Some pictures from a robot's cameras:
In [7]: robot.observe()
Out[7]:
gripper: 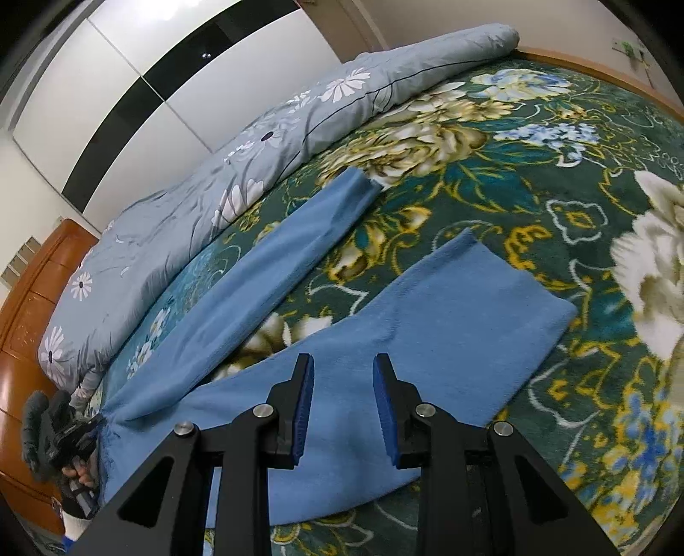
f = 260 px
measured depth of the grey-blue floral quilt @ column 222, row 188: 45 cm
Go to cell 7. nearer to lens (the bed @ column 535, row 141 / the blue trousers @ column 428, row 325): the blue trousers
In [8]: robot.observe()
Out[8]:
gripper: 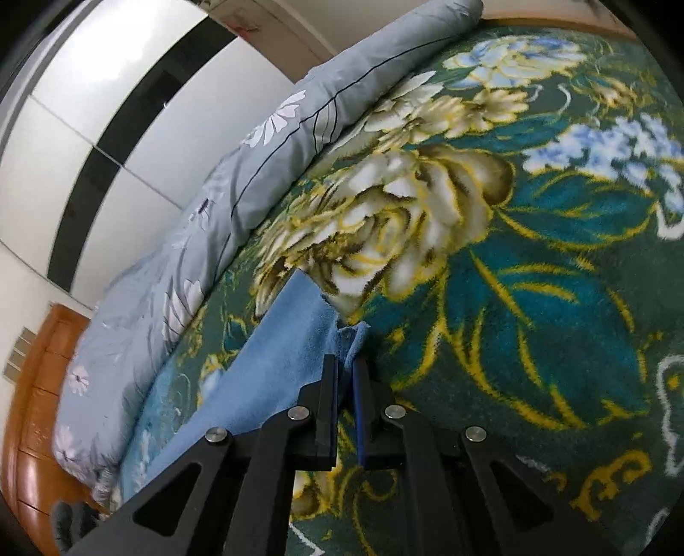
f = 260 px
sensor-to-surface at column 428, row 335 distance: 11 cm
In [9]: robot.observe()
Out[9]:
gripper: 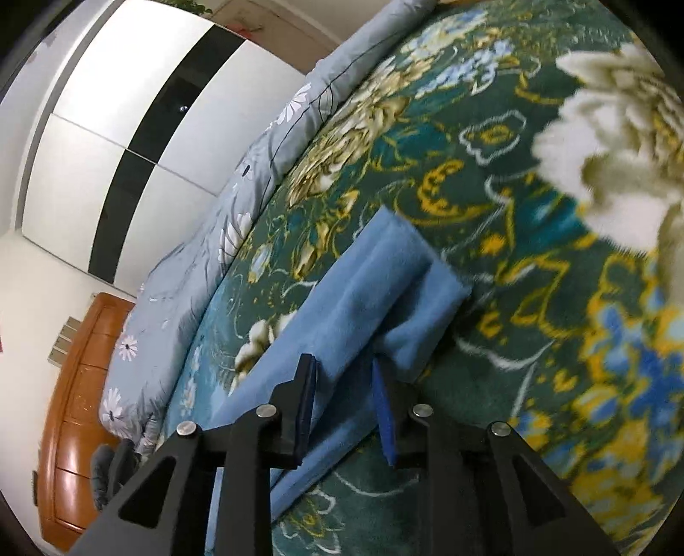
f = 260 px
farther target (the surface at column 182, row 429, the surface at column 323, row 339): the surface at column 323, row 339
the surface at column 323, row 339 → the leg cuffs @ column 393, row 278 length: 4 cm
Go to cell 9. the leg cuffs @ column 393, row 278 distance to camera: 12 cm
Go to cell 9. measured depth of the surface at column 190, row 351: 59 cm
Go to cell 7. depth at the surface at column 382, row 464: 12 cm
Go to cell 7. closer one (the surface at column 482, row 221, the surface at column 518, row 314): the surface at column 518, row 314
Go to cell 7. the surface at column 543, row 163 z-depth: 16 cm
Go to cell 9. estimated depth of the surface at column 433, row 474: 5 cm
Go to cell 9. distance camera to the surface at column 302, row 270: 25 cm
